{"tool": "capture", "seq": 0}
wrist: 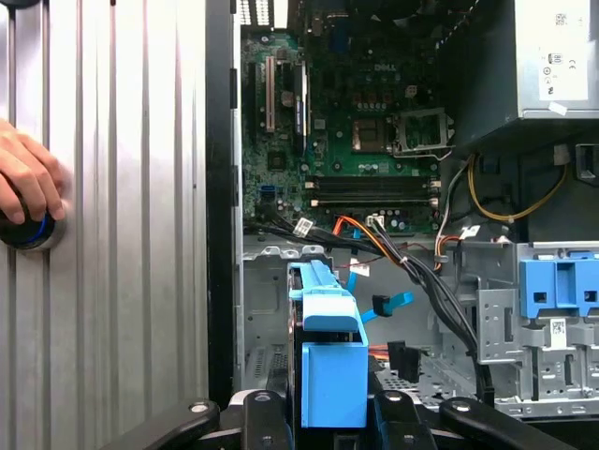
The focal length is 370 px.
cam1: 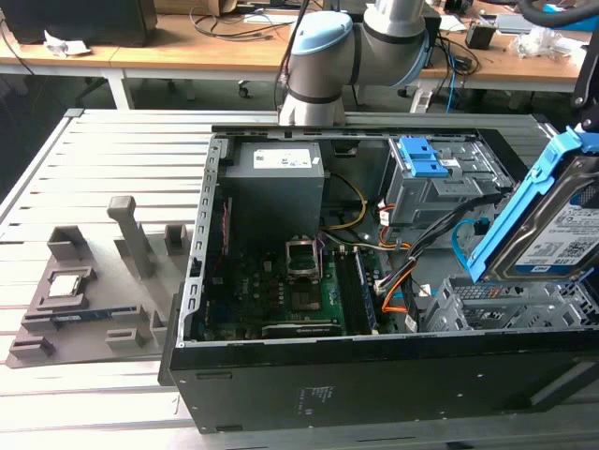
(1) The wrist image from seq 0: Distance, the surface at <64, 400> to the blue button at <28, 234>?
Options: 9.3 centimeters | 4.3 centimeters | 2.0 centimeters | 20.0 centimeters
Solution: 20.0 centimeters
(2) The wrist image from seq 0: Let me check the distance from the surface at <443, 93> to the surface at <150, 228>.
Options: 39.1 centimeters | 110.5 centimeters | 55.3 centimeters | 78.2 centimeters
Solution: 39.1 centimeters
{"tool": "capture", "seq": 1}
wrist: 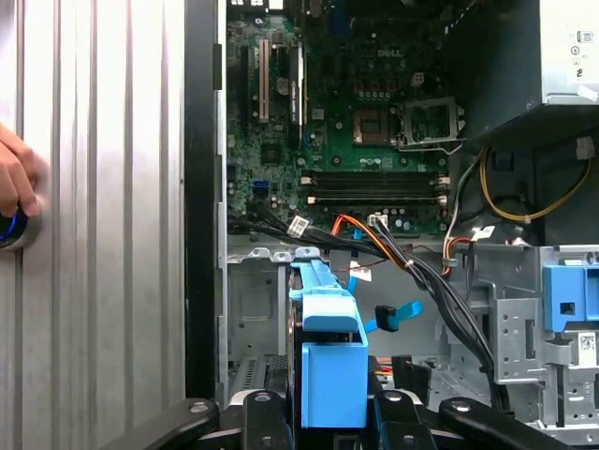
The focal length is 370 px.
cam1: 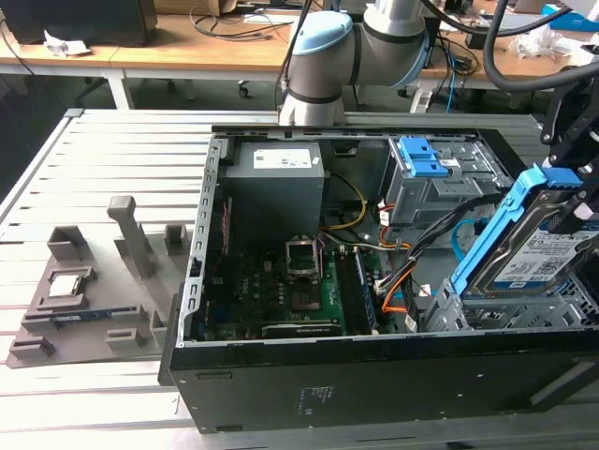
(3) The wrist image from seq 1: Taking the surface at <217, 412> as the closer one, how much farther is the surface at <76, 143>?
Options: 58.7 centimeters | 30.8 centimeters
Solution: 30.8 centimeters
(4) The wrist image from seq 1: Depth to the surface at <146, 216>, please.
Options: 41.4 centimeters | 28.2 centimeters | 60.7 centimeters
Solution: 41.4 centimeters
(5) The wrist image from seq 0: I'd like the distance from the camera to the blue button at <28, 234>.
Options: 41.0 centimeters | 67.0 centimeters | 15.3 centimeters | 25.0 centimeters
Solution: 41.0 centimeters
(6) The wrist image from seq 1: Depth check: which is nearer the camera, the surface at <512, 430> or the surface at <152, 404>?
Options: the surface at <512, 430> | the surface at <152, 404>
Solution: the surface at <512, 430>
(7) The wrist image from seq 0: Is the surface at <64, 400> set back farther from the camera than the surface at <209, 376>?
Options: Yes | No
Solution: Yes
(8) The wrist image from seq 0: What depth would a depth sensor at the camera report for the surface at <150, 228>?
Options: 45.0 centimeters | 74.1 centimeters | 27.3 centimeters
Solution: 45.0 centimeters
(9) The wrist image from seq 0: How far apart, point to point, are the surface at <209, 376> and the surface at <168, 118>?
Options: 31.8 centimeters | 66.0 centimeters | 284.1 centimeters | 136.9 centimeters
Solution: 31.8 centimeters
